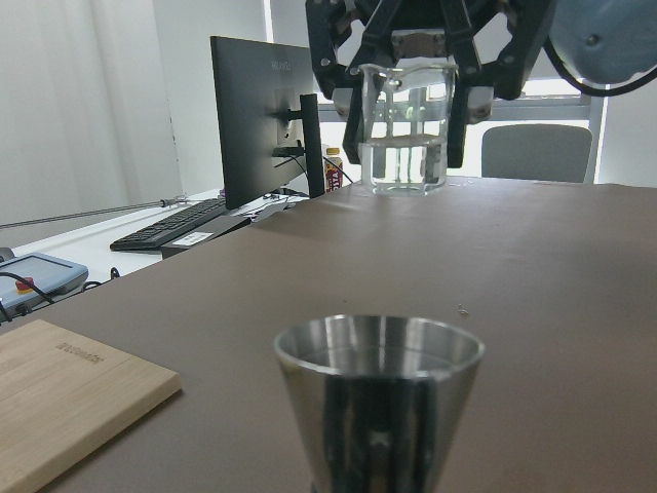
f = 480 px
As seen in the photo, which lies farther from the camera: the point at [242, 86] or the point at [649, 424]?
point at [242, 86]
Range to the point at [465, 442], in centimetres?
35.9
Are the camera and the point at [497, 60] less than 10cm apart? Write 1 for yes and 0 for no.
0
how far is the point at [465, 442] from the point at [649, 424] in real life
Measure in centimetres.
14.4
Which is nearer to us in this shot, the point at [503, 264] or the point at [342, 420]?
point at [342, 420]
